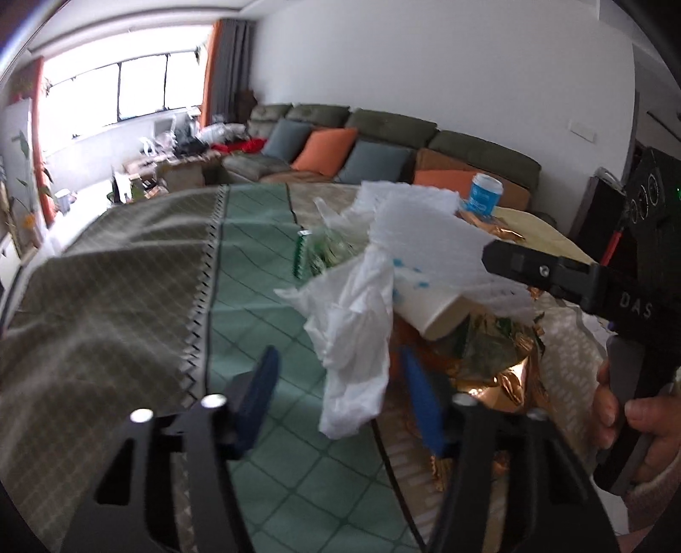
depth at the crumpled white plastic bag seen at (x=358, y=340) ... 11.7 cm
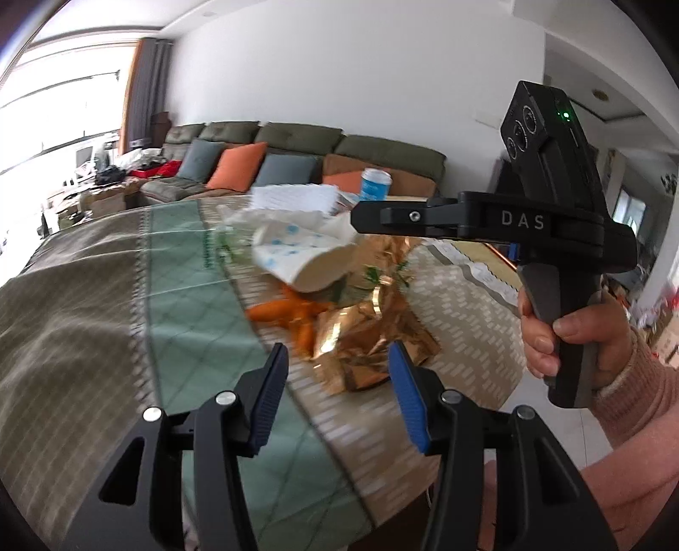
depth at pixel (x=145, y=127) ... 218.0 cm
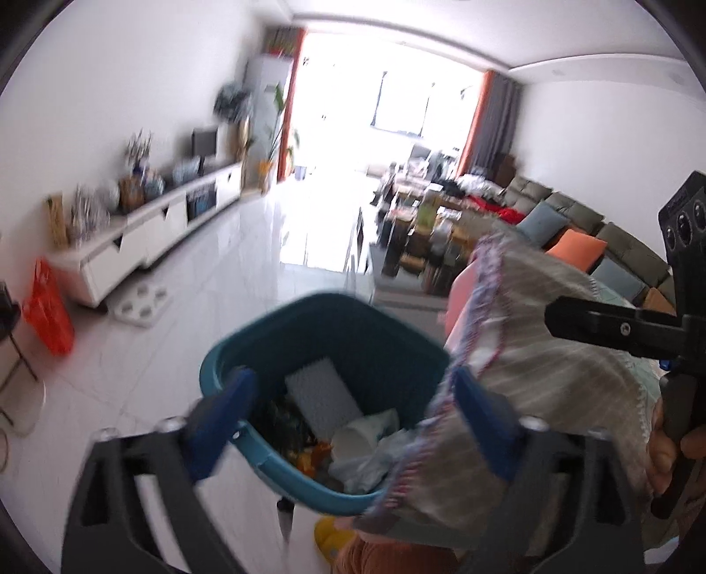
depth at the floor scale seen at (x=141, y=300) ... 108.3 cm
